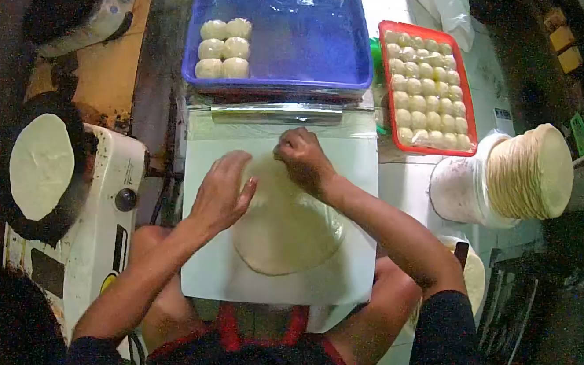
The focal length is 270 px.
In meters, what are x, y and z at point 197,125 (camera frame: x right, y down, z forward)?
(-0.189, -0.116, 0.516)

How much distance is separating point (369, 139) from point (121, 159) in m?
0.507

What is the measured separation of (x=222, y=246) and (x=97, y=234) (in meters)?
0.258

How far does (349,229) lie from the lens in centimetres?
53.0

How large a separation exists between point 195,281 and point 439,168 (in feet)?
3.131

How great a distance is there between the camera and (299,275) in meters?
0.502

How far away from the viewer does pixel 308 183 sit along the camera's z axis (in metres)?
0.463

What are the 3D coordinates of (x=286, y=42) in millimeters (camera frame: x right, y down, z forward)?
(-1, -268, 475)

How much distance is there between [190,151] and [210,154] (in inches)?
1.64

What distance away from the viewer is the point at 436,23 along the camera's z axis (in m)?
1.048

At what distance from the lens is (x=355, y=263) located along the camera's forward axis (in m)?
0.514

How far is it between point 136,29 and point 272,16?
1.292 feet

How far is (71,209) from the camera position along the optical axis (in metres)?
0.417

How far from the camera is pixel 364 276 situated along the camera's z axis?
511 mm

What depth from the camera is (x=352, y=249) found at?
20.51 inches

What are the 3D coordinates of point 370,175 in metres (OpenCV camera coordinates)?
(0.162, -0.012, 0.539)

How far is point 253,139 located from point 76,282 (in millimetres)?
482

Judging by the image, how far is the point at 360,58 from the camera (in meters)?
0.473
